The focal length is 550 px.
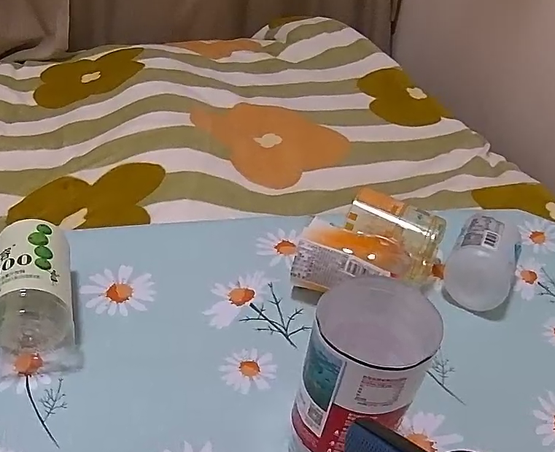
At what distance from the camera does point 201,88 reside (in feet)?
3.594

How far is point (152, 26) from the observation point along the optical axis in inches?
57.57

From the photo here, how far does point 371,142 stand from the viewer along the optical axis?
1.019 meters

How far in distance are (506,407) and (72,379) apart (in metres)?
0.319

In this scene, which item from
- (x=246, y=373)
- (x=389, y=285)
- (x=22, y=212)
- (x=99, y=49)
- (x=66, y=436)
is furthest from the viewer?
(x=99, y=49)

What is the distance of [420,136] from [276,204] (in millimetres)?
375

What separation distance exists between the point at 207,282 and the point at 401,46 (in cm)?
131.6

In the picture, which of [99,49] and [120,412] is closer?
[120,412]

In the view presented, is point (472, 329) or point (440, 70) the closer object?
point (472, 329)

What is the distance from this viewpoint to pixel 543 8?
978mm

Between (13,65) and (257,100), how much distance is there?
0.658 m

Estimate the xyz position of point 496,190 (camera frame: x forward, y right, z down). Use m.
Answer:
(0.769, 0.329, -0.061)

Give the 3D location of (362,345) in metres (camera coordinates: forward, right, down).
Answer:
(0.239, 0.039, 0.053)

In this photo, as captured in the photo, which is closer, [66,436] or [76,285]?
[66,436]

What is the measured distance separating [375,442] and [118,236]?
0.386 metres

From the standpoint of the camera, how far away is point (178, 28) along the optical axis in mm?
1491

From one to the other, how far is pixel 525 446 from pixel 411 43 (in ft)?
4.410

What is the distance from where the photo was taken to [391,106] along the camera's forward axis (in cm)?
113.5

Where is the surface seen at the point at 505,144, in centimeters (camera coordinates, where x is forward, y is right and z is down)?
(118.8, 53.6, -19.9)

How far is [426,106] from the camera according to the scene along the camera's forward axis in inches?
44.48

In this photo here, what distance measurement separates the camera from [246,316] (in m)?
0.411

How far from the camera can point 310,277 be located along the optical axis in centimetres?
41.0

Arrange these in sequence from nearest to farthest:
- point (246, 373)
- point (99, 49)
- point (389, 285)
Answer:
point (389, 285) < point (246, 373) < point (99, 49)
